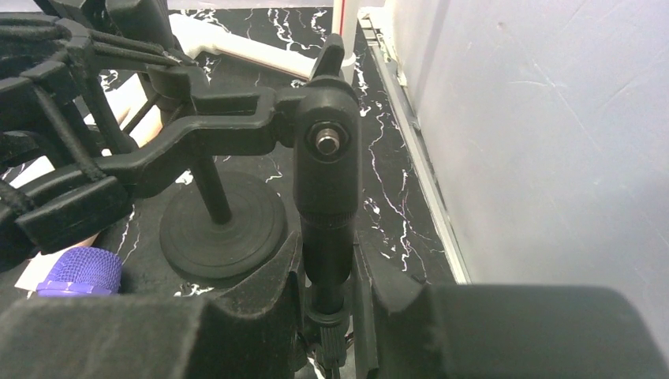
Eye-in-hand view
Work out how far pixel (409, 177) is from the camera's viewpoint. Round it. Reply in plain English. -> Pixel (409, 177) sits 36 cm from the camera.
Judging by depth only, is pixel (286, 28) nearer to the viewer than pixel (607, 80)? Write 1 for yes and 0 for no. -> 0
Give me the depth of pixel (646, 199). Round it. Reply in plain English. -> From the viewpoint of this photo, pixel (646, 199) is 16 cm away.
